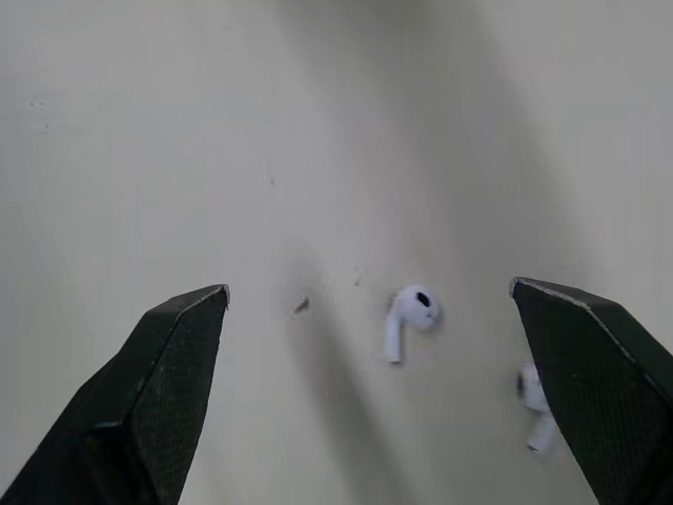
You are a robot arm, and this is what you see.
### Depth estimate for the surface at (527,150), please. I need it in millimetres.
153 mm.

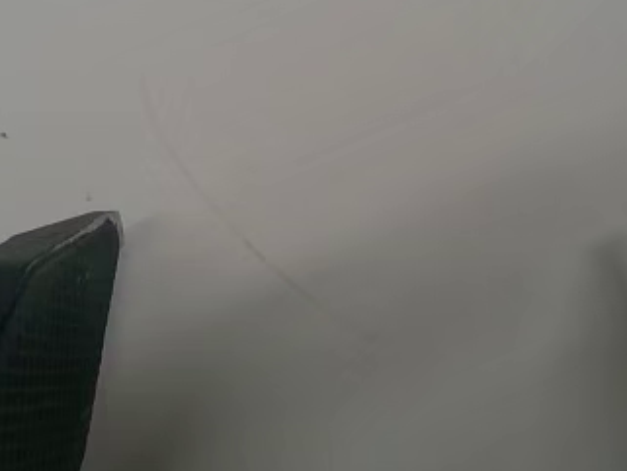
### Depth estimate for the surface at (63,391), please. I need it in millimetres.
80 mm.

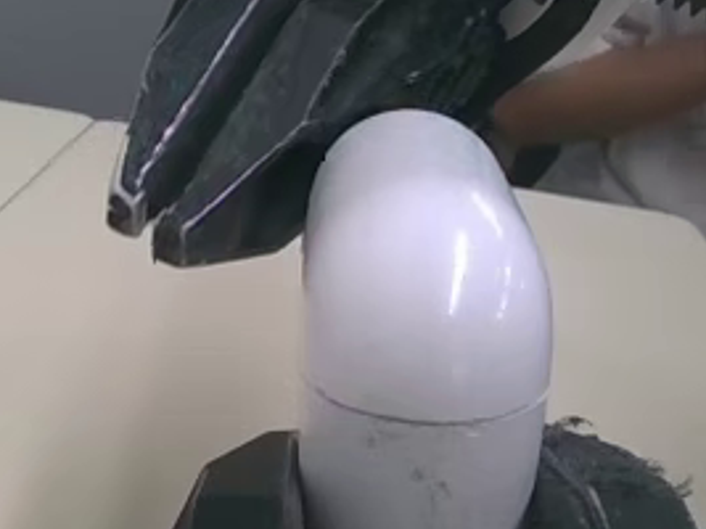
### Depth estimate for the surface at (649,181), please. I need it in millimetres.
996 mm.

